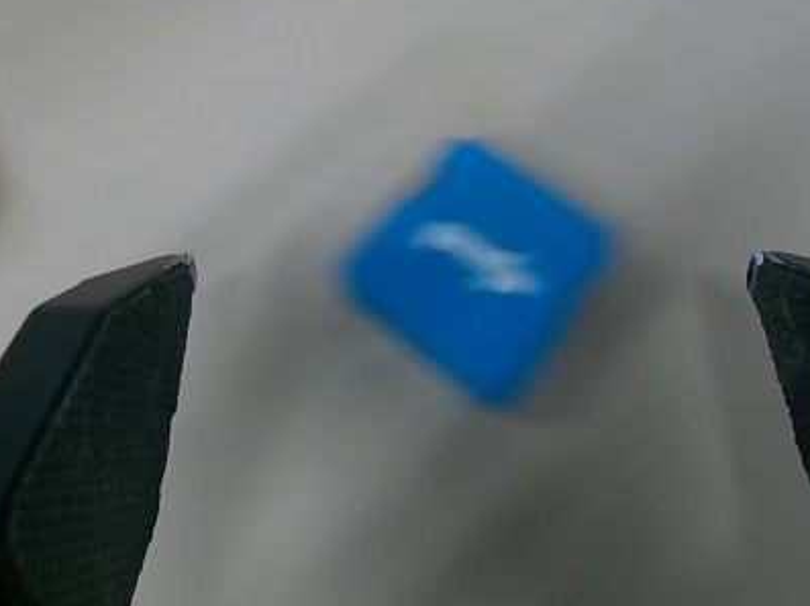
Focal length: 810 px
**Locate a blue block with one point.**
[478, 268]

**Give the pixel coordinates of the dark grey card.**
No dark grey card in view, so I can't say.

